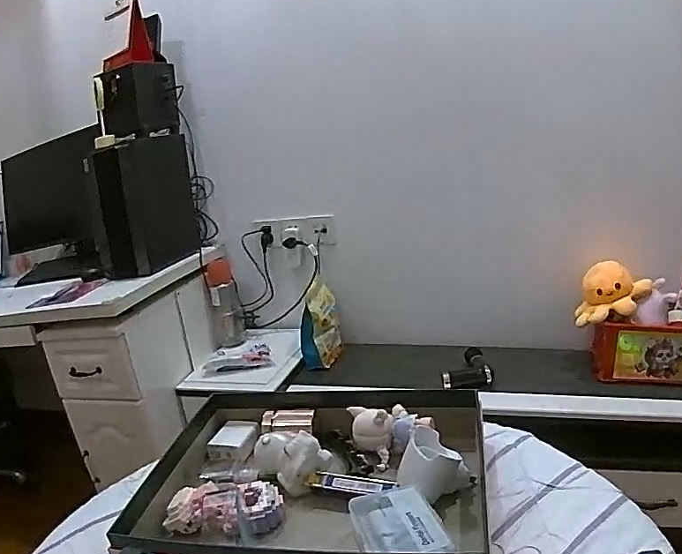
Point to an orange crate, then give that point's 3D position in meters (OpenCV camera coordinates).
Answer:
(658, 352), at (0.786, 0.155, 1.181)

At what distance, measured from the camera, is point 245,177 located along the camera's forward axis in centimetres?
162.6

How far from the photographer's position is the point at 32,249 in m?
1.734

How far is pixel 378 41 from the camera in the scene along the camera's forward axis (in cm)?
141.5

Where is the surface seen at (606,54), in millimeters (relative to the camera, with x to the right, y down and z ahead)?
(671, -633, 1246)

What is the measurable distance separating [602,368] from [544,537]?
3.345 ft

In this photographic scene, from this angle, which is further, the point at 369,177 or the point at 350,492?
the point at 369,177

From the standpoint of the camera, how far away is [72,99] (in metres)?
1.742

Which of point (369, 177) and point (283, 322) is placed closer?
point (369, 177)

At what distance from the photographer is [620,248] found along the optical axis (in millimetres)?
1358

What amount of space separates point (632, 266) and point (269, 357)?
3.399 feet

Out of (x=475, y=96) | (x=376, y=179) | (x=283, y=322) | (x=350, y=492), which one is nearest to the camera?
(x=350, y=492)

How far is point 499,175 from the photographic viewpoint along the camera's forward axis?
1413 millimetres

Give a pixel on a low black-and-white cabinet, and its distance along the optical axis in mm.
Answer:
(610,405), 1127 mm

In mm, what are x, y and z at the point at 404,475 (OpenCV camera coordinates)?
(52, 164, 428)

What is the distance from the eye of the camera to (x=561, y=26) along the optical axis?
4.142ft

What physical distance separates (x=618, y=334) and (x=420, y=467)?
3.266ft

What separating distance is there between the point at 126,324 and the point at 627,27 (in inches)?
58.48

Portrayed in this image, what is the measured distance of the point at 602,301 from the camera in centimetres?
124.6
